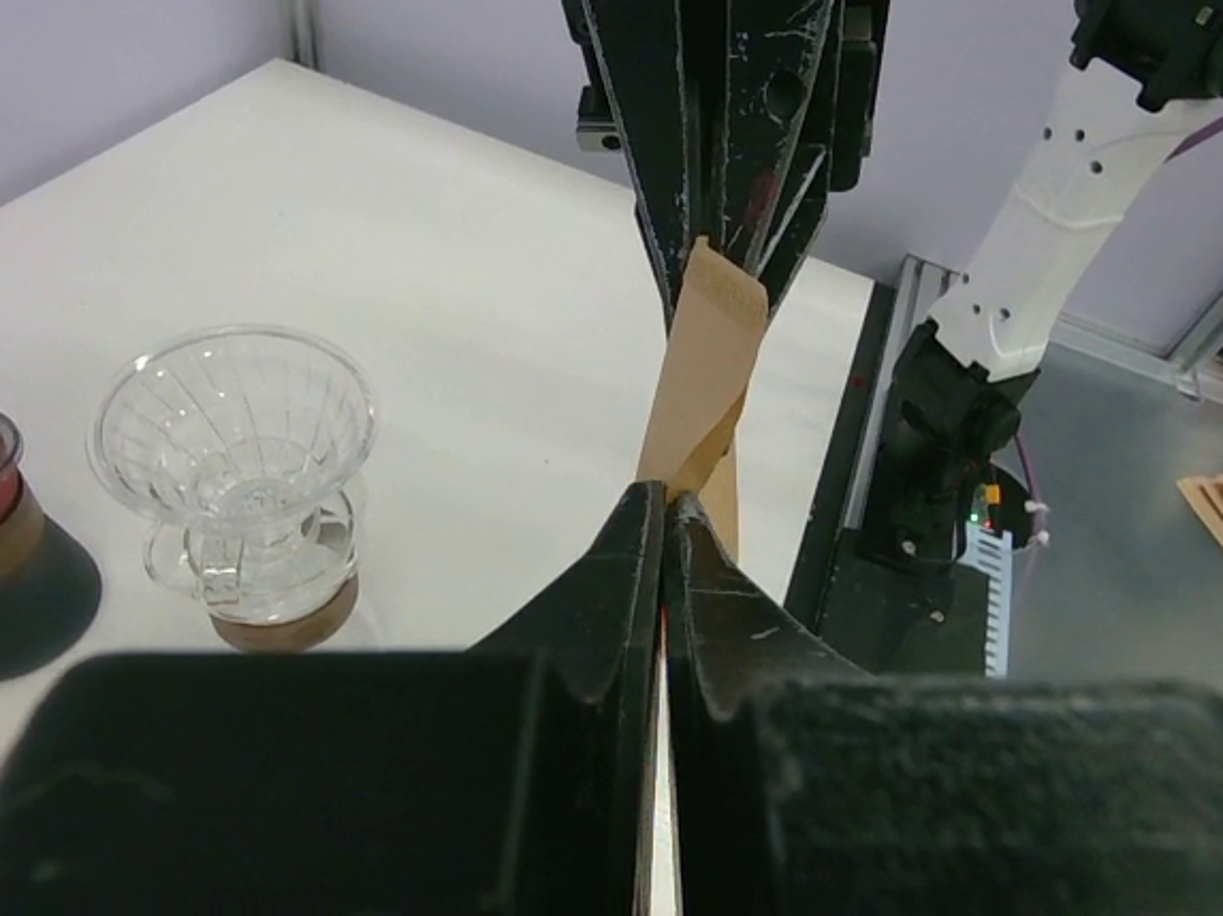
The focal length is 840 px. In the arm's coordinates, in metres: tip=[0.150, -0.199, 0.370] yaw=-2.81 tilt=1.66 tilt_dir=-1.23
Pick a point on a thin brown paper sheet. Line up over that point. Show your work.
Thin brown paper sheet: at (722, 302)
Spot straight below the gripper: below the image
Offset right in the image ≈ 0.009 m
Offset up in the image ≈ 0.039 m
Image right, in the arm's axes = (cos(yaw), sin(yaw)) = (cos(-2.81), sin(-2.81)) = (-0.946, -0.326)
Image up, in the arm's axes = (-sin(yaw), cos(yaw)) = (0.326, -0.946)
Move = offset right · image right + offset up · image up = 0.009 · (-0.946, -0.326) + 0.039 · (0.326, -0.946) = (0.004, -0.040) m
Target = tip + move = (0.150, -0.199) + (0.004, -0.040) = (0.154, -0.239) m
Distance to move = √(0.004² + (-0.040)²) = 0.040 m
Already lined up (within 0.02 m)? 0.040 ≥ 0.02, so no
